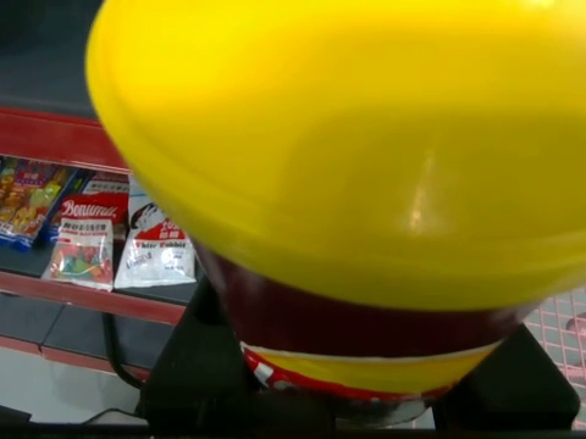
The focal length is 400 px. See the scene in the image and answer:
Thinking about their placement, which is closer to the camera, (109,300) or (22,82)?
(22,82)

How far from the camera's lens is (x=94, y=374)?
1.036 metres

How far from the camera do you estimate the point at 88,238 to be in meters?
0.688

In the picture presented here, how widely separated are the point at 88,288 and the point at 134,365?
40.2 cm

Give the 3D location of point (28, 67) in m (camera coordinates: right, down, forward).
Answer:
(-0.216, -0.124, 0.331)

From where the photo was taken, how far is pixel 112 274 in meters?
0.679

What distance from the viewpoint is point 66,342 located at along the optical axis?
40.47 inches

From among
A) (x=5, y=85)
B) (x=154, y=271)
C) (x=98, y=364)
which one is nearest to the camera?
(x=5, y=85)

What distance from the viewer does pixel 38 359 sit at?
3.492 feet

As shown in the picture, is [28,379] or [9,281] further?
[28,379]

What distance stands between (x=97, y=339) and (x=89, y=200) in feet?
1.567

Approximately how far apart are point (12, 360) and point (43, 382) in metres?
0.111

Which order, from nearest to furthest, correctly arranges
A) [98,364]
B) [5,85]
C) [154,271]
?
[5,85]
[154,271]
[98,364]

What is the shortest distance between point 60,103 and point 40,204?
520 mm

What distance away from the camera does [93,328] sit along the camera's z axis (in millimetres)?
1040

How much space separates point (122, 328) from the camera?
103.5 cm

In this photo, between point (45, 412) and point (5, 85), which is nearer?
point (5, 85)

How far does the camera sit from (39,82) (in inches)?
12.56

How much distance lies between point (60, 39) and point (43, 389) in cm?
99.6

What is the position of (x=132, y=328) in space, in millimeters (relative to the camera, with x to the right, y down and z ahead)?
(-412, 281, 1035)

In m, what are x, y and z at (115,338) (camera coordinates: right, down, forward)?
(-0.448, 0.301, 1.018)

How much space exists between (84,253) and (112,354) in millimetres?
424

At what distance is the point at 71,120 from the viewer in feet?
0.991
